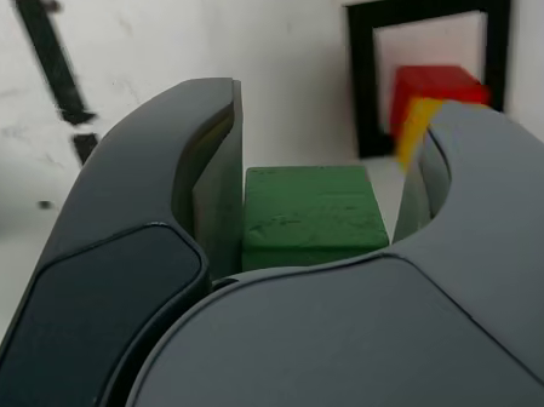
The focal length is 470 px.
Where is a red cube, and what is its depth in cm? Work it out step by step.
Position in the image: (448, 82)
Opposite edges: (391, 104), (470, 75)
Apparent size = √((470 - 391)² + (104 - 75)²) = 84 px
Actual size ≈ 4.7 cm
Distance = focal length · actual size / apparent size = 470 · 4.7 / 84 = 26.3 cm
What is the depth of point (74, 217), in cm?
8.0
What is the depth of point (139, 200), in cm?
8.1
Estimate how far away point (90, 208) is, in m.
0.08
